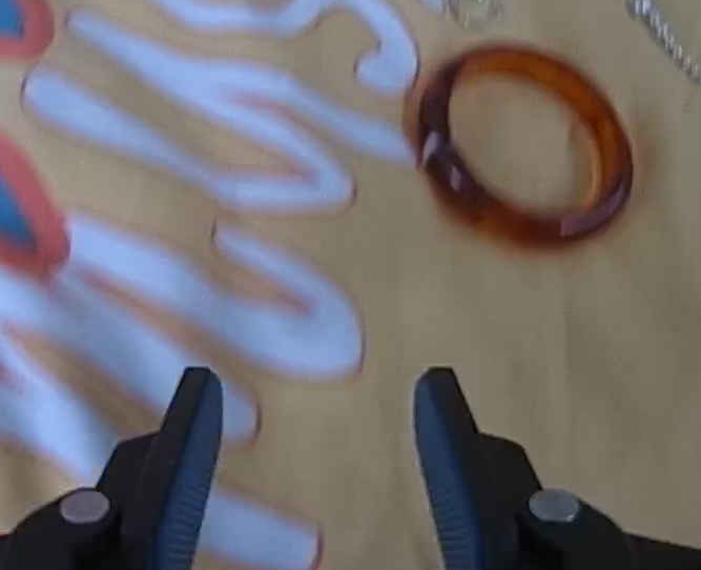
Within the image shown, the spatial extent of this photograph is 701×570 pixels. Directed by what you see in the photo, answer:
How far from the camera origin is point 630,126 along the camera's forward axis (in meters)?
0.216

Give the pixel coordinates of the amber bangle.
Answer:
(524, 148)

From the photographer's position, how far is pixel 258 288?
6.40 inches

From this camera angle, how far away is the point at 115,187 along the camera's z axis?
0.527ft

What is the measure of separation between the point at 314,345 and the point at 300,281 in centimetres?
1.7

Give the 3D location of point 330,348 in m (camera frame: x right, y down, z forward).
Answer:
(-0.005, 0.016, 0.163)

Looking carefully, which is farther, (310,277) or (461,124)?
(461,124)

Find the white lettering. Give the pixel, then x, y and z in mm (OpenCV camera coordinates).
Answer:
[275,98], at (-22, -54, 182)

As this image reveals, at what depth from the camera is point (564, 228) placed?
193 mm

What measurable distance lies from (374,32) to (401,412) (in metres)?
0.123

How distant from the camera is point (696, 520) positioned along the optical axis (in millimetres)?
172

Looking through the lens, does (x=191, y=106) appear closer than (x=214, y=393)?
No

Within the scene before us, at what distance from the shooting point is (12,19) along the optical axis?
0.172 meters

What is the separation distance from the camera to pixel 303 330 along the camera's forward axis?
16.2 centimetres

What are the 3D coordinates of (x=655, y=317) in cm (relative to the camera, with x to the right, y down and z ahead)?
(9.8, 1.2, 19.3)

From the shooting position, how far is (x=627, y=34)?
9.16 inches

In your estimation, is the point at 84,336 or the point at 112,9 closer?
the point at 84,336

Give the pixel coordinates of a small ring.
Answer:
(473, 4)

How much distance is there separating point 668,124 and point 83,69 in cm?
20.8

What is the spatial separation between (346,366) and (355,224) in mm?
39
